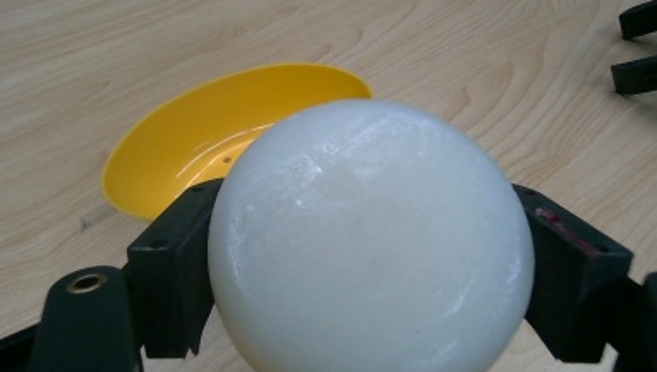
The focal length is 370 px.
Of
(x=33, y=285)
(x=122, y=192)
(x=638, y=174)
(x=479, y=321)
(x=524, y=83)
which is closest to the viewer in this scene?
(x=479, y=321)

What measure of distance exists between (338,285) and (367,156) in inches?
1.01

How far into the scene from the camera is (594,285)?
0.220 feet

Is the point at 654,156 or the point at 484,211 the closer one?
the point at 484,211

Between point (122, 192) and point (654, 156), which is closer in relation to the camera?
point (122, 192)

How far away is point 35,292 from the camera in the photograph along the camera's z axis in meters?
0.177

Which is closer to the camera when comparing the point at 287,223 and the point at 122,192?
the point at 287,223

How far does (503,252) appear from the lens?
7.2 cm

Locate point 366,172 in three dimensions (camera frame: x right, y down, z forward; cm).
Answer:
(0.7, -0.3, 7.4)

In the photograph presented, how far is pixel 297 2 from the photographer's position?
320 millimetres

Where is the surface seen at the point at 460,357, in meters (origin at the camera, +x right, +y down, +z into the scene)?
(0.023, 0.030, 0.065)

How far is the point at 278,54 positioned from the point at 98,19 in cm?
15.4

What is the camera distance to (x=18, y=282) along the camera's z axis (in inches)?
7.06

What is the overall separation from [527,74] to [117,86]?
0.299 meters

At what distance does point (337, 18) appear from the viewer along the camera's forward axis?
31.0 centimetres

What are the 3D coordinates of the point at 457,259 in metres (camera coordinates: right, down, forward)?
(0.024, 0.014, 0.069)

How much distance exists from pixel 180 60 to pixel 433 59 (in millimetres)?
190

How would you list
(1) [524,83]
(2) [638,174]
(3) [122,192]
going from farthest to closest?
1. (1) [524,83]
2. (2) [638,174]
3. (3) [122,192]

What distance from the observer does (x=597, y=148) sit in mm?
244

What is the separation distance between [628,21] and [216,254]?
0.376 meters

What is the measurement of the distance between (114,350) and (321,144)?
4.9 centimetres

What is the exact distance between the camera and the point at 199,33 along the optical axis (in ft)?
0.956

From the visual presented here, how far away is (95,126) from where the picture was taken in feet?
0.773
